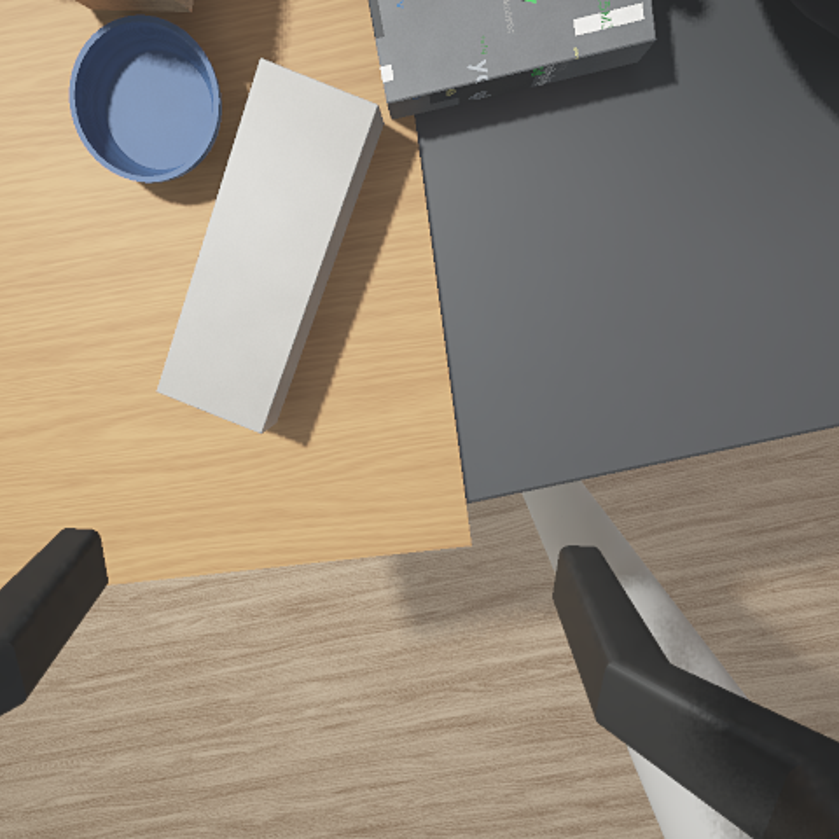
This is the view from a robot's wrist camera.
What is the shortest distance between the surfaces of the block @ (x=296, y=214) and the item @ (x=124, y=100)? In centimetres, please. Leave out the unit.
1.0
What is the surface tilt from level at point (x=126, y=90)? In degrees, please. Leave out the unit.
0
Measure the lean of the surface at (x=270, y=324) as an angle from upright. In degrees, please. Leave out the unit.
90
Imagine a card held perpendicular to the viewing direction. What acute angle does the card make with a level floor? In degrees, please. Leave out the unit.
11
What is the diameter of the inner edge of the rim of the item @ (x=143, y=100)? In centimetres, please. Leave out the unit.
5.2
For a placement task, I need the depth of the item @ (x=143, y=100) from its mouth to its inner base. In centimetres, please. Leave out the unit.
1.3
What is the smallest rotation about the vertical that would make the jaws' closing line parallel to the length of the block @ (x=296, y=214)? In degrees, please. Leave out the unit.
71
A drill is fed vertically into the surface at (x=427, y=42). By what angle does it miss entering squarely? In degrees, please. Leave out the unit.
0
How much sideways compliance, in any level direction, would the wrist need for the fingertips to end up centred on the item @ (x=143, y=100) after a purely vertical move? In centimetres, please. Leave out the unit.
14.8
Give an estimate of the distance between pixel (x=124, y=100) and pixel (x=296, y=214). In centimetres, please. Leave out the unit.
8.5
